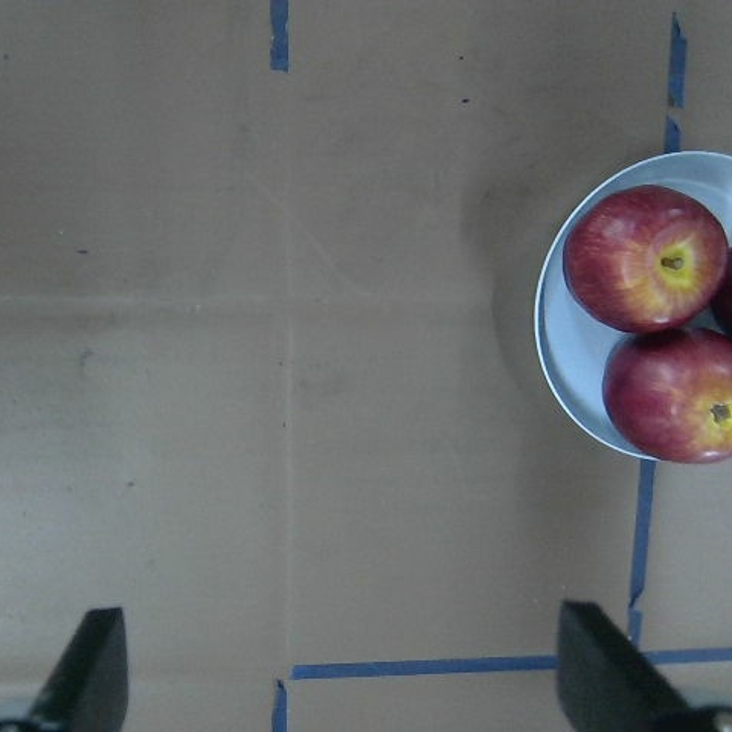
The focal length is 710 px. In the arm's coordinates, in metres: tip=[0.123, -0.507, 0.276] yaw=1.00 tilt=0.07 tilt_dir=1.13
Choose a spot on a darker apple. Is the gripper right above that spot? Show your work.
Darker apple: at (683, 389)
Spot straight below the gripper: (276, 421)
Gap right in the picture ≈ 0.215 m
Gap up in the picture ≈ 0.020 m
Picture right, in the arm's axes = (cos(yaw), sin(yaw)) = (cos(1.00), sin(1.00)) = (0.540, 0.841)
Picture up, in the arm's axes = (-sin(yaw), cos(yaw)) = (-0.841, 0.540)
Move = gap right * picture right + gap up * picture up = 0.215 * (0.540, 0.841) + 0.020 * (-0.841, 0.540) = (0.099, 0.192) m
New position = tip + move = (0.123, -0.507) + (0.099, 0.192) = (0.222, -0.315) m
Distance to move = sqrt(0.099^2 + 0.192^2) = 0.216 m
Lined up (within 0.02 m)? 0.216 >= 0.02, so no
